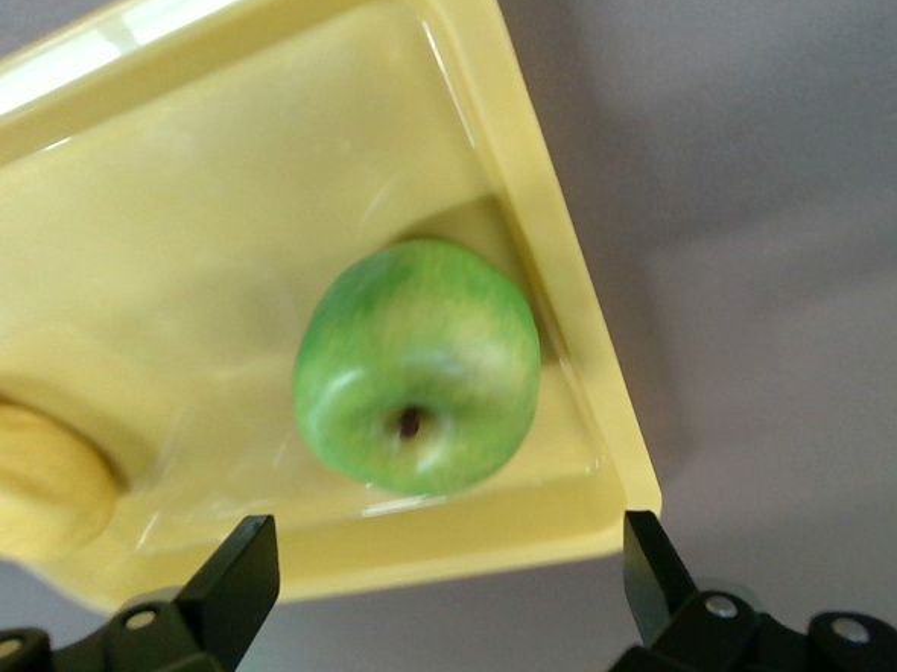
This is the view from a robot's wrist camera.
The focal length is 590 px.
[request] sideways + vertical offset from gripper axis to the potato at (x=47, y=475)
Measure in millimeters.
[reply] Left by 195 mm / down by 30 mm.
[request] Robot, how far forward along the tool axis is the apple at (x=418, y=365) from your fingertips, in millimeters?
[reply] About 9 mm.
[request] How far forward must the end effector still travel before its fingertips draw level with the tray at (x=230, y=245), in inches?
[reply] About 2.7 in.
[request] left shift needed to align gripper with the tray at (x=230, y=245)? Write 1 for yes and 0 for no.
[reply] 1
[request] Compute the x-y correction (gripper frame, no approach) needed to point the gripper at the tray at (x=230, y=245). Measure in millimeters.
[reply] Left by 87 mm / up by 77 mm.
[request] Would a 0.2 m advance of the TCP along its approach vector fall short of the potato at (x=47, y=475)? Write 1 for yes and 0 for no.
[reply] 0
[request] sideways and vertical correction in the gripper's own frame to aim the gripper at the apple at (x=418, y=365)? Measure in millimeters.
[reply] Left by 9 mm / up by 43 mm.
